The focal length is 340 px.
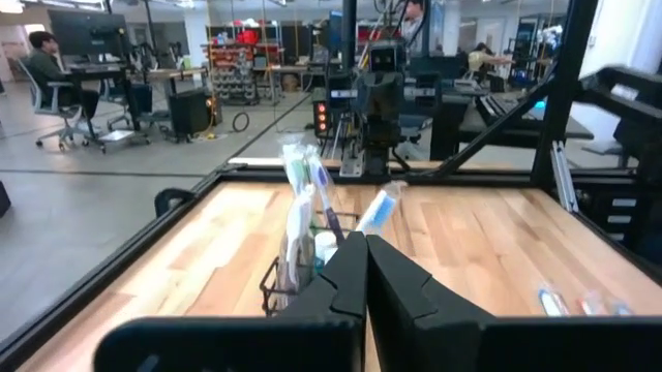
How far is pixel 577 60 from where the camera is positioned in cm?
60.8

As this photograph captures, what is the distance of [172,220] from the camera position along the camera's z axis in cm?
61.0

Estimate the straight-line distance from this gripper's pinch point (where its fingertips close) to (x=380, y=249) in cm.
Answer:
1.8

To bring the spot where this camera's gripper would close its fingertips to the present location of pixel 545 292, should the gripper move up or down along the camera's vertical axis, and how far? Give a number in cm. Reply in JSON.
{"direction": "down", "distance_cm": 11.8}

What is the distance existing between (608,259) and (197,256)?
632mm

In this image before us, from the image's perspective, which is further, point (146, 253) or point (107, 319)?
point (146, 253)

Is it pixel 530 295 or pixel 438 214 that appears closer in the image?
pixel 530 295

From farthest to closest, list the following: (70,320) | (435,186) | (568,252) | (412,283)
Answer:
(435,186) → (568,252) → (70,320) → (412,283)

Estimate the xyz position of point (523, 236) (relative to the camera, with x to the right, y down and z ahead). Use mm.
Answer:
(323, 80, 566)

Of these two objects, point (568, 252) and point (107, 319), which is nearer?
point (107, 319)

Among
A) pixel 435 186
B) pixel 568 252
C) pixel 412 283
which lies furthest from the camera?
pixel 435 186

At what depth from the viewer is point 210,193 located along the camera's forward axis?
0.733 metres

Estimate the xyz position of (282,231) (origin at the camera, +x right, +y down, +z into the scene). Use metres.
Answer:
(-0.089, 0.075, 0.588)

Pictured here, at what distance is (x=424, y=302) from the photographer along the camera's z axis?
63 mm

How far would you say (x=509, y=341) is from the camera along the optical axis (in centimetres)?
3.6

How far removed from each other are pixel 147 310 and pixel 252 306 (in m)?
0.130

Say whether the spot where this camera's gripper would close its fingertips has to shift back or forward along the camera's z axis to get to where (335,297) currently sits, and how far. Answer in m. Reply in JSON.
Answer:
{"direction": "back", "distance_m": 0.044}

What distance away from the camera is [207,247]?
54.5 cm

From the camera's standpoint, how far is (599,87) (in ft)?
2.286

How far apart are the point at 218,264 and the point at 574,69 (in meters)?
0.716

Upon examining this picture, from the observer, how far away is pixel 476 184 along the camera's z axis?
756mm

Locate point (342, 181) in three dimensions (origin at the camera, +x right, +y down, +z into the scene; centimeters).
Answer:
(2.1, -1.9, 77.9)

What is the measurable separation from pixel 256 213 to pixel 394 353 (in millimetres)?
604

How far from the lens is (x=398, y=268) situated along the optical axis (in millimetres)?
80

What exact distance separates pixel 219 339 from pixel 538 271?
1.811 ft

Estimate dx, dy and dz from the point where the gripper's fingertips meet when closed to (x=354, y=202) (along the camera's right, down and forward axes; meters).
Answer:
(0.032, 0.007, 0.584)

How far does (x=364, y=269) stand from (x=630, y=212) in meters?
0.942
